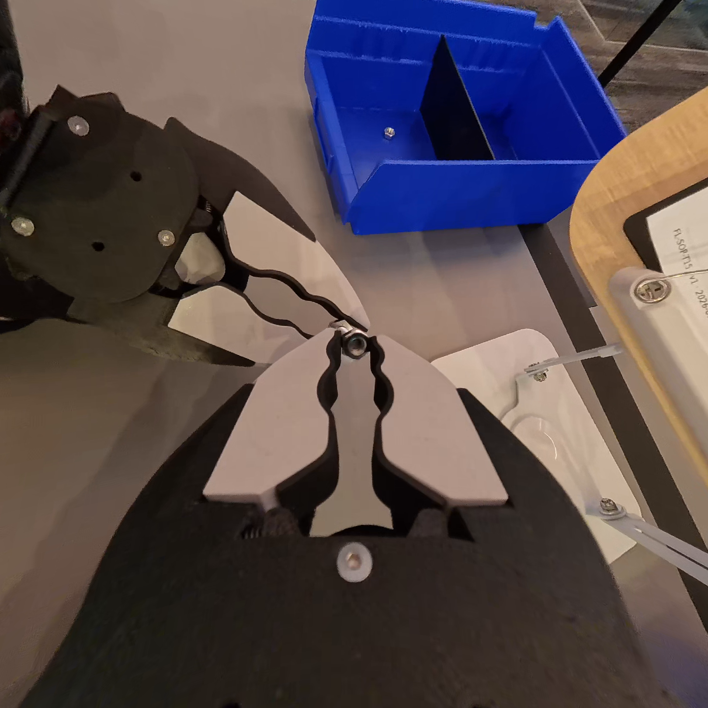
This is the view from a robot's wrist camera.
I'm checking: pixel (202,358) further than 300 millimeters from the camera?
No.
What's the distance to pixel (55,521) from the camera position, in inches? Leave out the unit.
7.9
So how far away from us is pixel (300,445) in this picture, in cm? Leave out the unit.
7.5
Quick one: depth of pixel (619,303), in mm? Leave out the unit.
145
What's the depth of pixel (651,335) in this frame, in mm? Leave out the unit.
132
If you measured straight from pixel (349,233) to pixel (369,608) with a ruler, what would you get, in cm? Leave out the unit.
32.4
